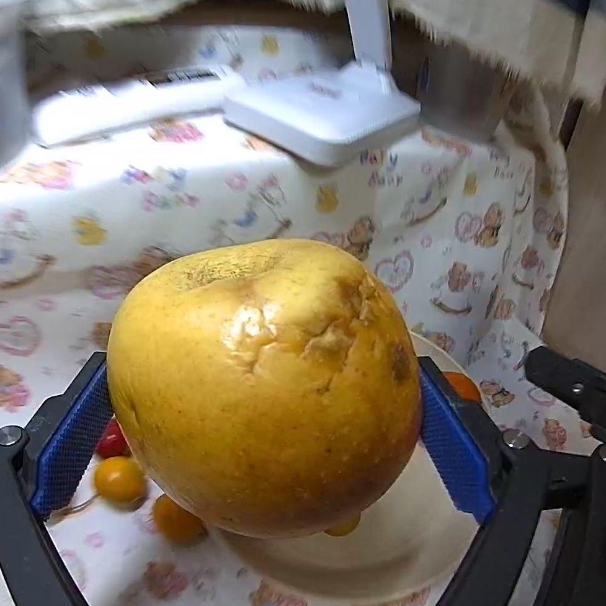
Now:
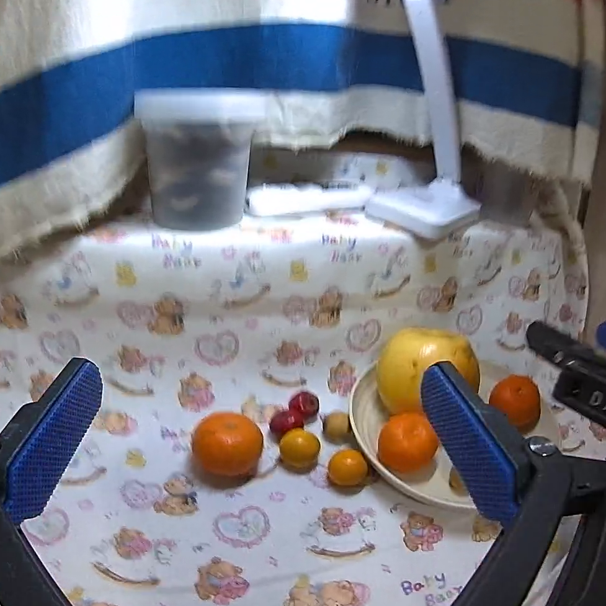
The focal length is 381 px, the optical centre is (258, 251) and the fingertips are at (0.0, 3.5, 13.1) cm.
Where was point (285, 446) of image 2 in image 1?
[99, 481]
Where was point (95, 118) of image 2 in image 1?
out of view
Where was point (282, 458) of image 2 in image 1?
[100, 491]
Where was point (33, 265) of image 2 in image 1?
out of view
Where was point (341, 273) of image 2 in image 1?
[164, 225]
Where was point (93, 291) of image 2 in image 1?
out of view
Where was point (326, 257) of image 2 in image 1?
[133, 204]
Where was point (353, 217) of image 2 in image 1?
[200, 126]
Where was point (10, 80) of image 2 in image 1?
out of view
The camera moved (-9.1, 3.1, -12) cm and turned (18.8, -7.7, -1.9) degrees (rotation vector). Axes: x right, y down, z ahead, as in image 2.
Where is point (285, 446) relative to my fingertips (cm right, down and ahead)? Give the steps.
In image 1: (99, 481)
Lens distortion: too large to triangulate
Depth: about 24.6 cm
Right of the camera: about 2.0 cm
Down from the camera: about 13.9 cm
From the fingertips = (right, down, depth) - fingertips = (2.0, 13.9, 24.6) - (0.0, 3.5, 13.1) = (2.0, 10.4, 11.5) cm
Between the fingers? no
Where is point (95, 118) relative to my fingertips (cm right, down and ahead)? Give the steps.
In image 1: out of view, so can't triangulate
Depth: about 23.3 cm
Right of the camera: about -11.1 cm
Down from the camera: about -9.1 cm
From the fingertips = (right, down, depth) - fingertips = (-11.1, -9.1, 23.3) - (0.0, 3.5, 13.1) = (-11.1, -12.6, 10.2) cm
Between the fingers? no
